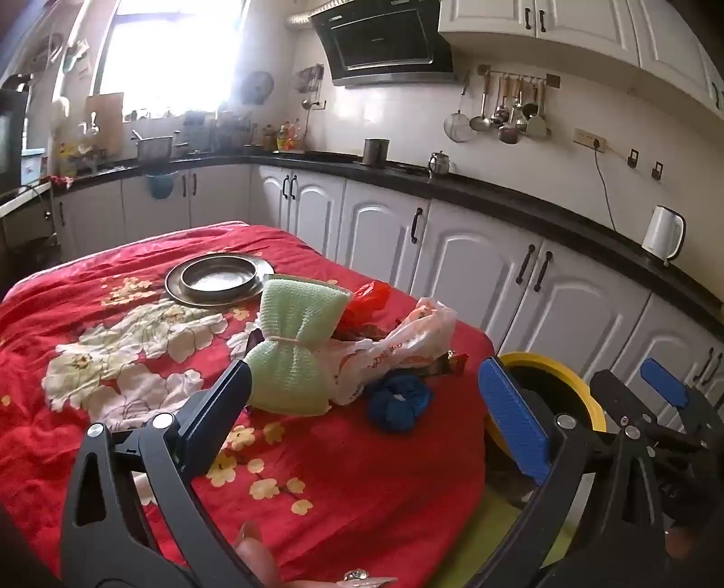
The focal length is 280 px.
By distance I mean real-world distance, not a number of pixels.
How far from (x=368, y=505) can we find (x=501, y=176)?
4.681 ft

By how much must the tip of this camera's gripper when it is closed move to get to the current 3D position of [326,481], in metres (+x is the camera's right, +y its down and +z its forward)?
(-0.030, 0.127, 0.062)

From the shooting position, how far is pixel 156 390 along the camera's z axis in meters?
0.225

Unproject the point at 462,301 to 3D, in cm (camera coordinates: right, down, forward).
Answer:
(34.7, 4.6, 92.2)

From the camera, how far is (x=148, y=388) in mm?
221

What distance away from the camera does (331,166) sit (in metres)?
1.119

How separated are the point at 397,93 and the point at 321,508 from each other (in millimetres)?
1832

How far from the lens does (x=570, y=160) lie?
3.002ft

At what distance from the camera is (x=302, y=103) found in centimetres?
187.6

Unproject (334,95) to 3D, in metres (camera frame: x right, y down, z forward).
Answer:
(-0.204, -1.412, 1.688)

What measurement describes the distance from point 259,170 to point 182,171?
483 millimetres

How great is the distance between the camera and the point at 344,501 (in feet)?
0.579

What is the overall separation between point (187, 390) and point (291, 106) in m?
2.436

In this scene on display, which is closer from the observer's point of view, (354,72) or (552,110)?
(552,110)

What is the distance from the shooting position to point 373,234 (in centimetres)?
110.4

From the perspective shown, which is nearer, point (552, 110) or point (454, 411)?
point (454, 411)

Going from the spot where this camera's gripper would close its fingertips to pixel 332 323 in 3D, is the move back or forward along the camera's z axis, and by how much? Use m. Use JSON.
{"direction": "forward", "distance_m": 0.126}

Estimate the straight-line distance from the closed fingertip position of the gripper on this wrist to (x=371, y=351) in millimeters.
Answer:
146

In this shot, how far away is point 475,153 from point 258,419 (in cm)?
146.1

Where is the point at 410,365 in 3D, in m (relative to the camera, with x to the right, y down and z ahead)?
(0.051, 0.082, 0.285)

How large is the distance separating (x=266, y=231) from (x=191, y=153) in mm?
1525

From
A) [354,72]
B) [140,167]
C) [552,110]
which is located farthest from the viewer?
[354,72]

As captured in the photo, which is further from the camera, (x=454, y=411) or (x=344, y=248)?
(x=344, y=248)

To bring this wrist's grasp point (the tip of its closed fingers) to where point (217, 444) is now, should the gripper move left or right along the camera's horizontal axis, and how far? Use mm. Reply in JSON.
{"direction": "left", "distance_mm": 49}

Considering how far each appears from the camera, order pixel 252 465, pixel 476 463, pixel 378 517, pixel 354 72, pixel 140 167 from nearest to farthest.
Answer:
pixel 378 517 < pixel 252 465 < pixel 476 463 < pixel 140 167 < pixel 354 72

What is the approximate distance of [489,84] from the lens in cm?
102.9

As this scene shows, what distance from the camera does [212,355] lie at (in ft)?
0.959
